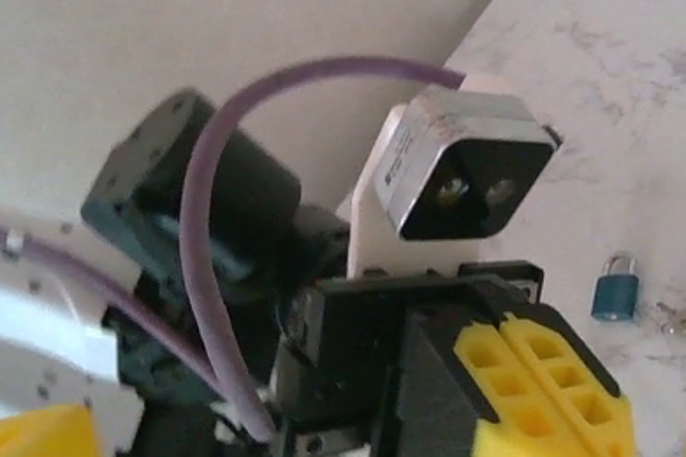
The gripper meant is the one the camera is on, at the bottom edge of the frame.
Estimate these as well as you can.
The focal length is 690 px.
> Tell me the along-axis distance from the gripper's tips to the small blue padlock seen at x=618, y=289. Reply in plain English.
About 0.263 meters.
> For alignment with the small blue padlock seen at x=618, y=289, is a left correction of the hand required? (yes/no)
no
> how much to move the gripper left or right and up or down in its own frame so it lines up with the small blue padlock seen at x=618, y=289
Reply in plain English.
Go 0.127 meters right and 0.151 meters down.
